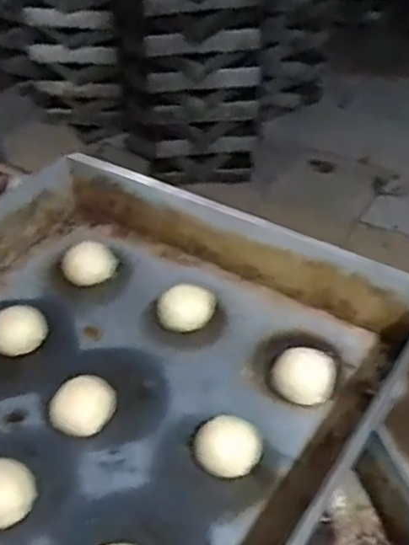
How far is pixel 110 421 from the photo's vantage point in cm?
53.0

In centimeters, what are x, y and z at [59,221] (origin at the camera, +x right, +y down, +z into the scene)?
(-16.1, -5.6, 72.6)

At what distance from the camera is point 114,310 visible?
2.087 ft

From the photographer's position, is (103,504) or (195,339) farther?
(195,339)

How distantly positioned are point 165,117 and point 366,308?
6.400 ft

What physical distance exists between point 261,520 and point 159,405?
129 mm

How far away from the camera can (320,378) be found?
21.70 inches

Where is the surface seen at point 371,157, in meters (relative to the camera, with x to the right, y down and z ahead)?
(0.636, -0.432, 2.689)

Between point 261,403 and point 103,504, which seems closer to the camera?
point 103,504

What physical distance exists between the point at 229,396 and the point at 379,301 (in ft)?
0.524

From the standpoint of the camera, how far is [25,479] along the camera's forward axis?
0.477 m

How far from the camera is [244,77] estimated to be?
2.288 metres

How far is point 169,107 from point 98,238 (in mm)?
1811

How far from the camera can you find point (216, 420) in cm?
50.9

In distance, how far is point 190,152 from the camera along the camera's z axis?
2500 millimetres

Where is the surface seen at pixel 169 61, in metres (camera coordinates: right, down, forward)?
(-0.130, -0.719, 2.370)

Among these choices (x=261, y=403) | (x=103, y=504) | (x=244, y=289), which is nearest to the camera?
(x=103, y=504)

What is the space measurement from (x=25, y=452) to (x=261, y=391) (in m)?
0.208

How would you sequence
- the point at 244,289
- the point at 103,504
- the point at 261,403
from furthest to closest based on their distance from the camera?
the point at 244,289
the point at 261,403
the point at 103,504

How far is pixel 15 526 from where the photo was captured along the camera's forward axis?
45.8 cm

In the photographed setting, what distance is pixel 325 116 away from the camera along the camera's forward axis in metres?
2.837

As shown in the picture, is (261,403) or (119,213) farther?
(119,213)

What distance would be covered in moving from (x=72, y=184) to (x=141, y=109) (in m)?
1.872
